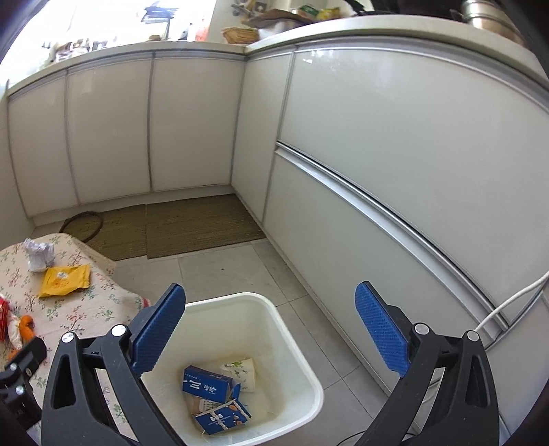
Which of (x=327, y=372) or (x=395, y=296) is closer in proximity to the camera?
(x=395, y=296)

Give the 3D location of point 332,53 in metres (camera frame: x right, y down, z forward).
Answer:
(0.142, -0.397, 0.346)

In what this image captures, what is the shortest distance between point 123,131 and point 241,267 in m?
0.74

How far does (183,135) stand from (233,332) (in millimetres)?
805

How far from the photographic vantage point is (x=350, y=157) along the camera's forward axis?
38.8 centimetres

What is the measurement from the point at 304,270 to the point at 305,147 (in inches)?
13.36

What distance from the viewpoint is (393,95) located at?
10.52 inches

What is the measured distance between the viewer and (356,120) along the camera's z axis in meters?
0.35

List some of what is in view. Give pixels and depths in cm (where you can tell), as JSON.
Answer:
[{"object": "bin", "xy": [240, 298], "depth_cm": 32.0}, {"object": "pale carton", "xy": [242, 372], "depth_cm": 38.7}, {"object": "blue biscuit box", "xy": [223, 417]}, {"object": "dark ring", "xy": [82, 223]}, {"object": "white cable", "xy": [508, 302]}]

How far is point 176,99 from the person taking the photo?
692 mm

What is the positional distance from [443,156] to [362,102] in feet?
0.62

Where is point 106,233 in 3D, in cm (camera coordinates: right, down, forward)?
(-70.9, 2.8, 71.3)

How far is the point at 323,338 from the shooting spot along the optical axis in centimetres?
53.7

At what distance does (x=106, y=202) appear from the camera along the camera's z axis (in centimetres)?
79.2

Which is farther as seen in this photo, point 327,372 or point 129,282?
point 129,282

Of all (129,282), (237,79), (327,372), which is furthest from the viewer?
(237,79)

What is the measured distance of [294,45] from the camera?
44.5cm

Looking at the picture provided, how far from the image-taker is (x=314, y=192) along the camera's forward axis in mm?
505
